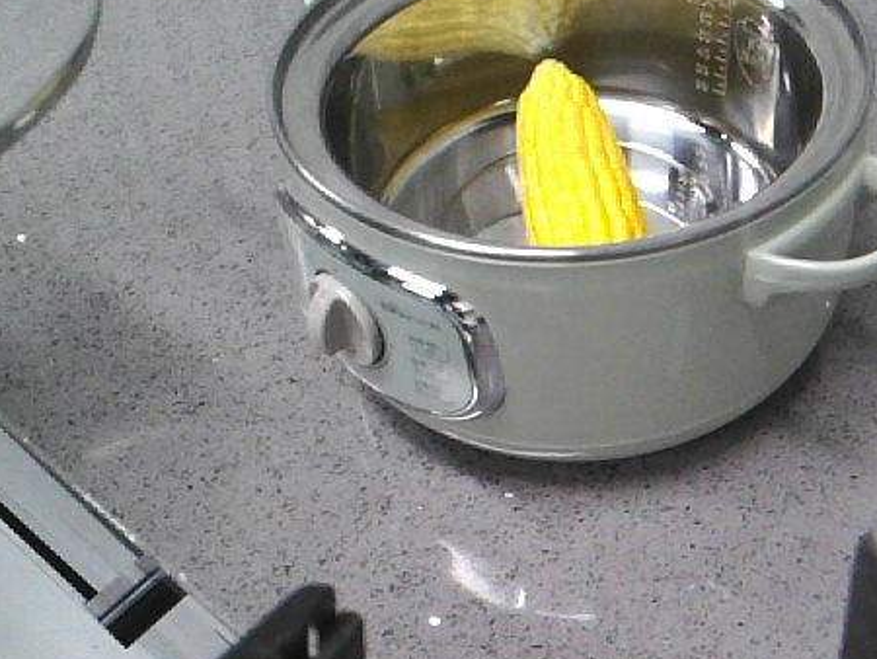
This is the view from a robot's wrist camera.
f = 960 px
From the wrist camera's view, on which side of the gripper, right or left, could another object sit while sharing the knob's side?
[1] right [2] left
[2] left
When the gripper slides sideways to push the knob, which side of the gripper trails, left or right, from the camera's view?
[1] right [2] left
[1] right
Cutting away the image from the bottom up, is the knob gone before the corn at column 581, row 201?
[1] no [2] yes
[2] yes
Treating the image as a 2D array with row 0 at the bottom, is the corn in a higher-numbered row than the knob?
[1] no [2] yes
[2] yes
